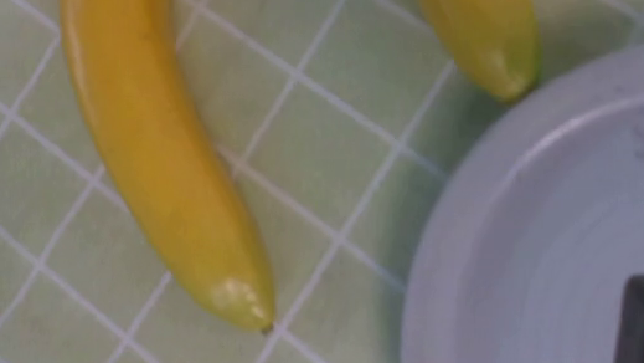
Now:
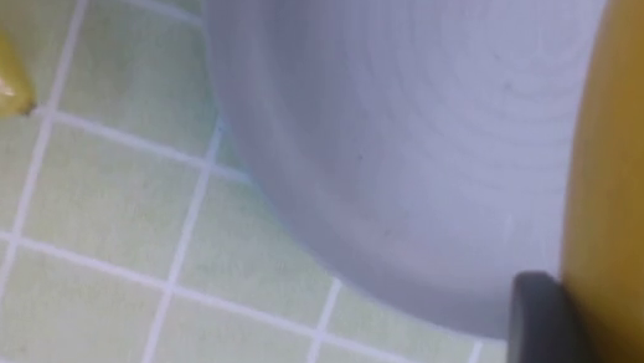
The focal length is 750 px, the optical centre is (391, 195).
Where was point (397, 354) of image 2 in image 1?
out of view
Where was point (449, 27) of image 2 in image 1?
out of view
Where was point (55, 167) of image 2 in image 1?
out of view
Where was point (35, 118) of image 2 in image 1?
[268, 331]
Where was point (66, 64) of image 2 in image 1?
[304, 296]
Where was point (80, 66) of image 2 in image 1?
[313, 301]
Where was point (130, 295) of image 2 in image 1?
out of view
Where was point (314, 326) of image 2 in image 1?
out of view
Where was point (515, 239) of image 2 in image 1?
out of view
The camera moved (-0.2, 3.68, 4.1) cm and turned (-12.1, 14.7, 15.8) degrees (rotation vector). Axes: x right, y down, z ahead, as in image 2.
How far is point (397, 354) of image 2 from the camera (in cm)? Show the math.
In image 1: out of view, so can't triangulate
Estimated depth ≈ 23.9 cm
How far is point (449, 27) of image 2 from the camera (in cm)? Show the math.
In image 1: out of view, so can't triangulate
Estimated depth ≈ 22.5 cm
